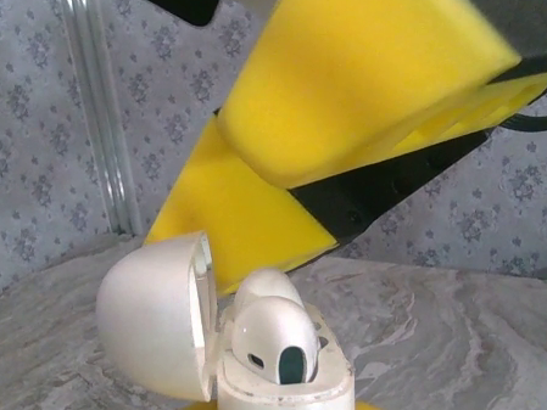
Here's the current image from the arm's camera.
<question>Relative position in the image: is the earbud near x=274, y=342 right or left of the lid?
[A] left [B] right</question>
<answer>B</answer>
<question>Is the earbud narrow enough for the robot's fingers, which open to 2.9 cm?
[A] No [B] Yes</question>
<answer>B</answer>
